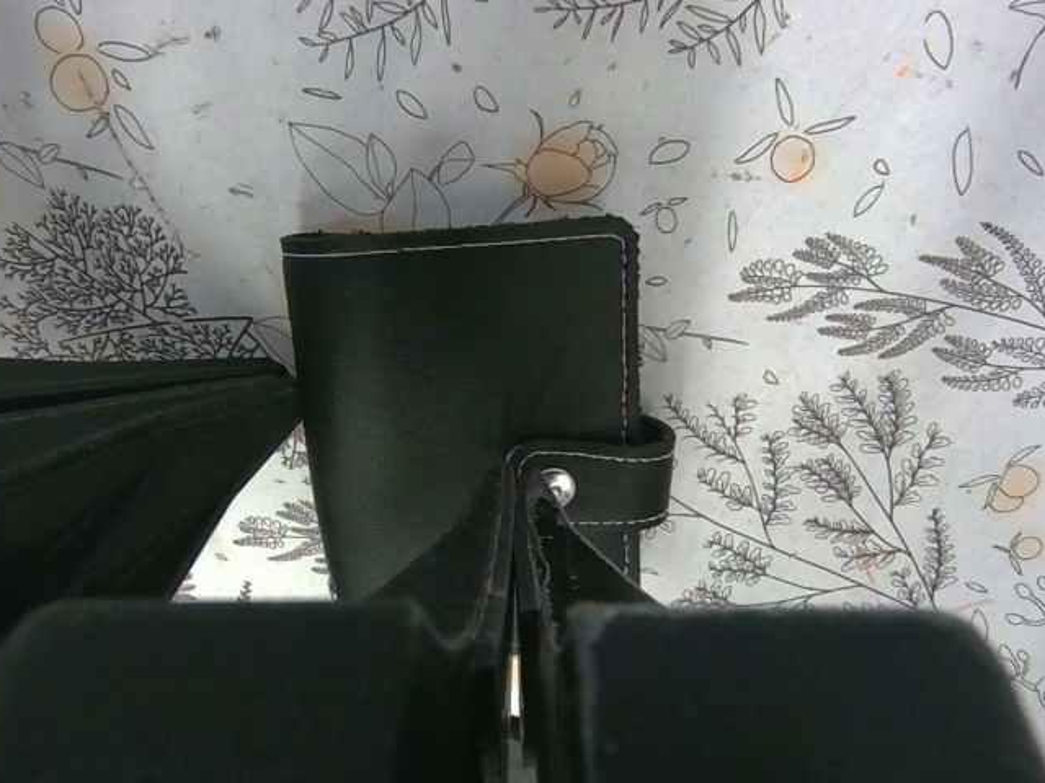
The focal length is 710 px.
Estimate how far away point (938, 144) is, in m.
0.144
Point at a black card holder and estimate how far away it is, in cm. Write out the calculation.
Location: (469, 325)
Edges: (305, 417), (638, 393)
Size in the image = sqrt((638 - 305)**2 + (417 - 393)**2) = 334 px
Real size ~ 7.5 cm
Depth = focal length * real size / size in the image = 710 * 7.5 / 334 = 15.9 cm
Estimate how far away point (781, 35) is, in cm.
13.8
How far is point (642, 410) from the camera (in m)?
0.170
